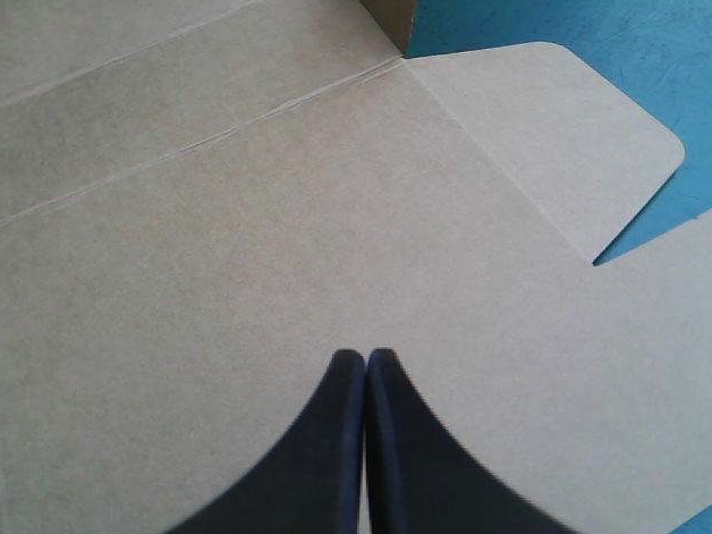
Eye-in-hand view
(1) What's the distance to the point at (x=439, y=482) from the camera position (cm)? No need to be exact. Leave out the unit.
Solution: 7
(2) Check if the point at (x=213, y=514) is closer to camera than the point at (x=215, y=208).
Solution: Yes
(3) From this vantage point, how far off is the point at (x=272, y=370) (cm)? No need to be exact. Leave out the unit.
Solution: 25
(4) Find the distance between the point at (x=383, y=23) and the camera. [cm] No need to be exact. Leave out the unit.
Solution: 38
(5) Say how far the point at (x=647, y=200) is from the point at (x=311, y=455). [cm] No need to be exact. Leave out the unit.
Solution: 28
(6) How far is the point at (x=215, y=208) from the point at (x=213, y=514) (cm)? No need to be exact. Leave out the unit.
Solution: 26
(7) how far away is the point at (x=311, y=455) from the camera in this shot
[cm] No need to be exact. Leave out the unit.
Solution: 8
